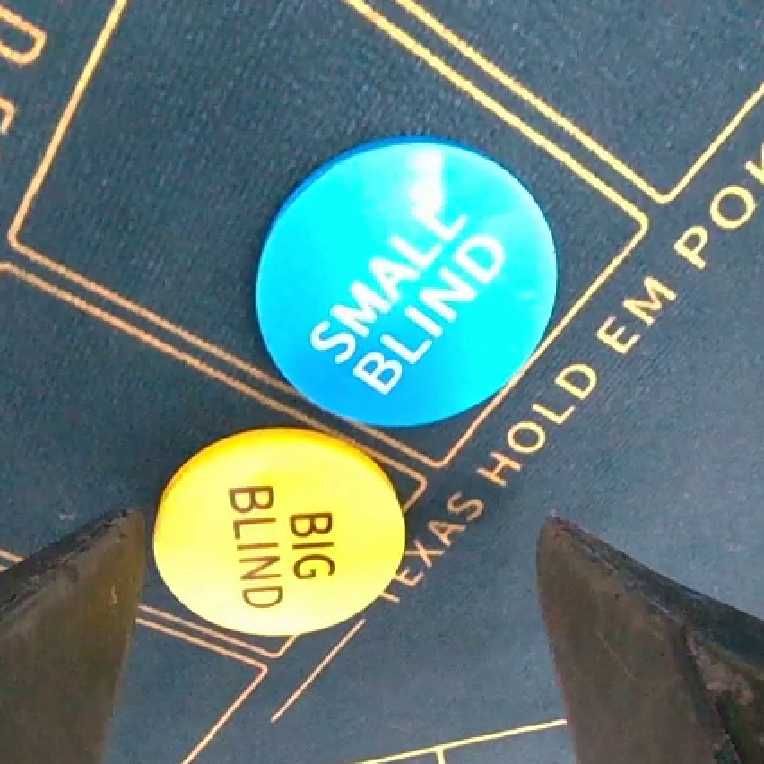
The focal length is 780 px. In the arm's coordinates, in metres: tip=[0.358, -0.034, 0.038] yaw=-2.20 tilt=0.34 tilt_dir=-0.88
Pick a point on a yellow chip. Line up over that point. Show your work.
Yellow chip: pixel (280, 519)
Going straight down, the gripper lands at: (334, 517)
Offset right in the picture ≈ -0.011 m
Offset up in the picture ≈ 0.001 m
Picture right, in the arm's axes = (cos(yaw), sin(yaw)) = (cos(-2.20), sin(-2.20)) = (-0.589, -0.808)
Picture up, in the arm's axes = (-sin(yaw), cos(yaw)) = (0.808, -0.589)
Move = offset right × picture right + offset up × picture up = -0.011 × (-0.589, -0.808) + 0.001 × (0.808, -0.589) = (0.007, 0.008) m
Target = tip + move = (0.358, -0.034) + (0.007, 0.008) = (0.365, -0.026) m
Length of the move = √(0.007² + 0.008²) = 0.011 m
Lined up already (within 0.02 m)? 0.011 < 0.02, so yes
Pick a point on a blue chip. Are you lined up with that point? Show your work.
Blue chip: pixel (408, 269)
Going straight down, the gripper lands at: (334, 517)
Offset right in the picture ≈ 0.012 m
Offset up in the picture ≈ 0.051 m
Picture right, in the arm's axes = (cos(yaw), sin(yaw)) = (cos(-2.20), sin(-2.20)) = (-0.589, -0.808)
Picture up, in the arm's axes = (-sin(yaw), cos(yaw)) = (0.808, -0.589)
Move = offset right × picture right + offset up × picture up = 0.012 × (-0.589, -0.808) + 0.051 × (0.808, -0.589) = (0.034, -0.040) m
Target = tip + move = (0.358, -0.034) + (0.034, -0.040) = (0.392, -0.074) m
Length of the move = √(0.034² + (-0.040)²) = 0.052 m
Lined up (within 0.02 m)? 0.052 ≥ 0.02, so no
